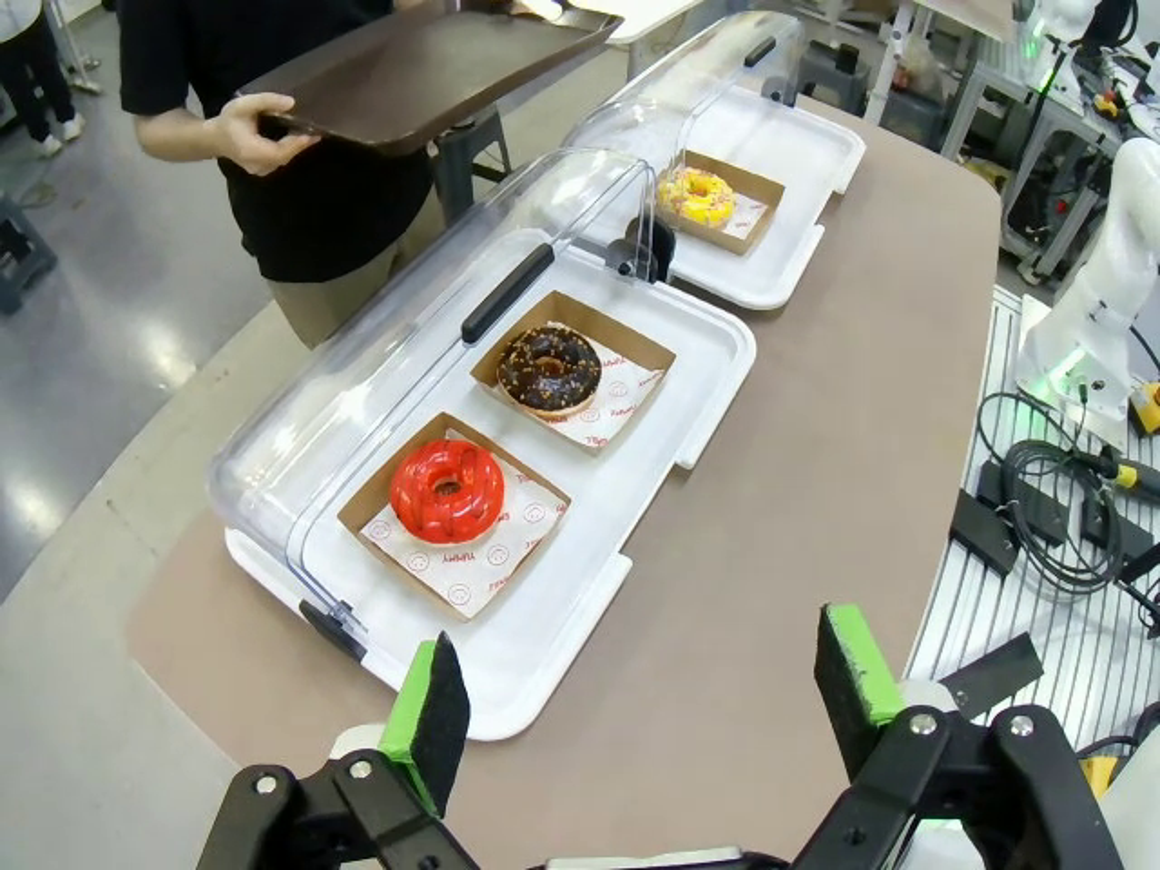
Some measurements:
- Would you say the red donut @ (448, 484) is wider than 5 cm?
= Yes.
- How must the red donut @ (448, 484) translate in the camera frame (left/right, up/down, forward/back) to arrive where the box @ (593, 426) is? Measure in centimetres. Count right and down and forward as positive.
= [11.7, -4.8, 5.5]
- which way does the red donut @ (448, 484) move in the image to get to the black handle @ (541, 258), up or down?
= up
